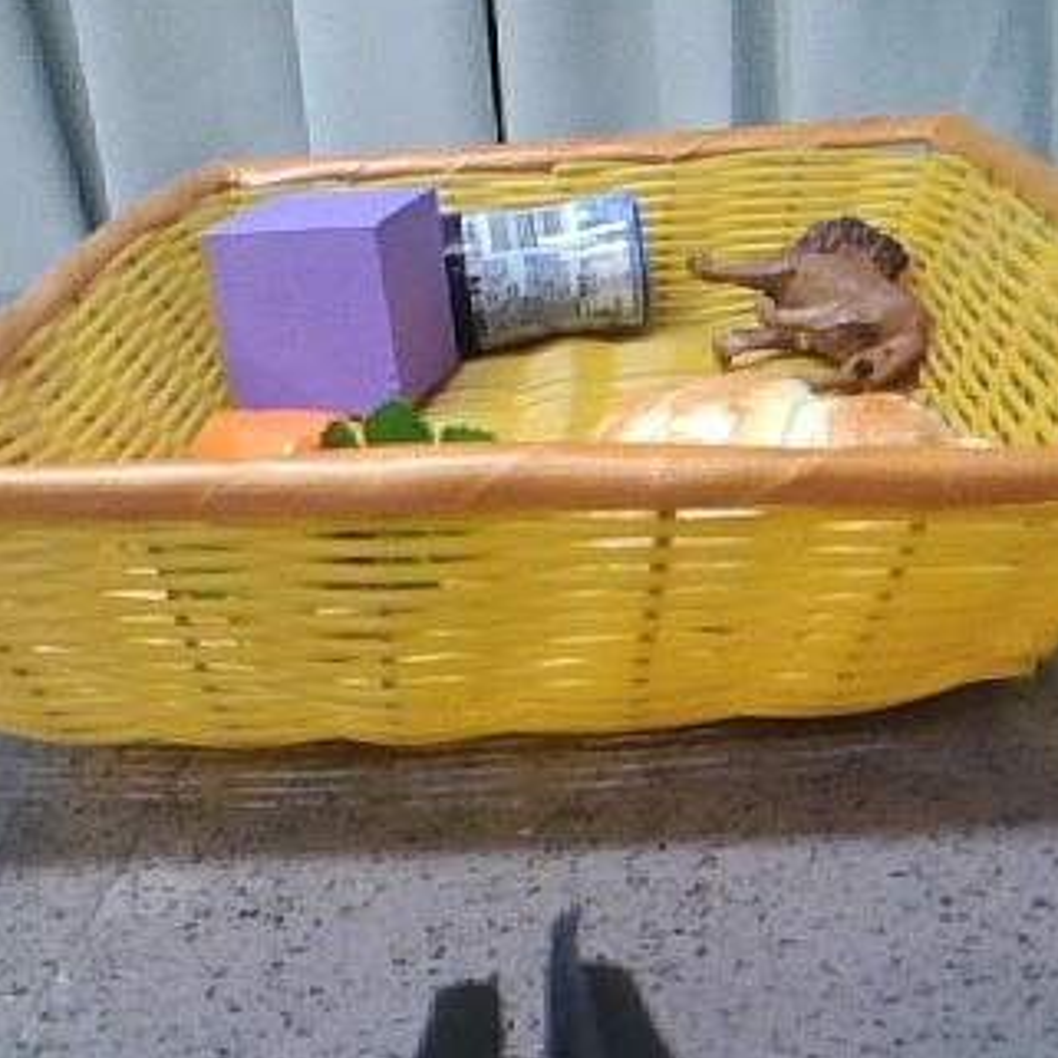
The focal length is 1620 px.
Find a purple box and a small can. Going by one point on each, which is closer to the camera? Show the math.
Purple box: at (331, 298), depth ≈ 49.9 cm
Small can: at (552, 268), depth ≈ 55.6 cm
Compare the depths: 49.9 < 55.6
Closer: purple box
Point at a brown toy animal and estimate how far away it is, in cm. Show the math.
Position in the image: (835, 301)
Edges: (717, 344), (911, 292)
Apparent size = sqrt((911 - 717)^2 + (344 - 292)^2) = 201 px
Physical size ≈ 6.3 cm
Depth = focal length * physical size / apparent size = 1620 * 6.3 / 201 = 50.8 cm
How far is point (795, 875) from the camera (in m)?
0.286
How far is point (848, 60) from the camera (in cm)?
69.5
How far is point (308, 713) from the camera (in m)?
0.296
